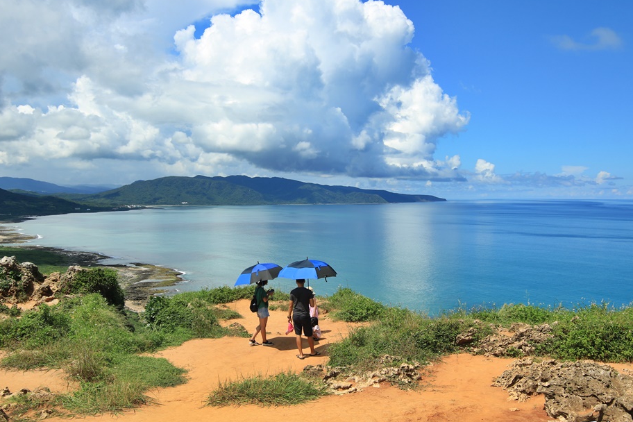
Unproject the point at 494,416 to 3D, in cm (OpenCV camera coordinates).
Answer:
(333, 384, 742)

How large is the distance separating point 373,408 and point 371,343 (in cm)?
326

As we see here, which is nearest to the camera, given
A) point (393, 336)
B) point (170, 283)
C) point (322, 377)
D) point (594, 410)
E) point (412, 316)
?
point (594, 410)

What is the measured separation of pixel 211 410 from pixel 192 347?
17.4 ft

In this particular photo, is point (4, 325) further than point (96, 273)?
No

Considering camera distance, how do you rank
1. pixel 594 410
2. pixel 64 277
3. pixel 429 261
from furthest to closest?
1. pixel 429 261
2. pixel 64 277
3. pixel 594 410

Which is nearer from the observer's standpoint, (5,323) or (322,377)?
(322,377)

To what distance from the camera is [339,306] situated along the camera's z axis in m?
19.0

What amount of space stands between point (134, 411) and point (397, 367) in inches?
227

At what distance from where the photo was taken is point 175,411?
26.7ft

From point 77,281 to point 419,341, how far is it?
1481 cm

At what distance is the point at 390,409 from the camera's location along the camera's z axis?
307 inches

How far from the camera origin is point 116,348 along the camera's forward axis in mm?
11574

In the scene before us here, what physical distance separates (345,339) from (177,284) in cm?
3228

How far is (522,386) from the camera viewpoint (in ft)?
26.9

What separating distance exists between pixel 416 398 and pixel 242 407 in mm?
3592

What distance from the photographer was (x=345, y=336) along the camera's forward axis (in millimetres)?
13491

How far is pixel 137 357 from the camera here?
11.3 metres

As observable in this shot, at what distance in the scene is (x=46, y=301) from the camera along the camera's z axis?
17180mm

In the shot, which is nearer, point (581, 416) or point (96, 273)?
point (581, 416)

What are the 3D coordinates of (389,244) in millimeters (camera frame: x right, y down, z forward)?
(13414, 6274, 73408)

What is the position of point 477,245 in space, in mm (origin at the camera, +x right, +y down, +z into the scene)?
(29013, 6317, 72139)

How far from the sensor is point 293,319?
37.8ft
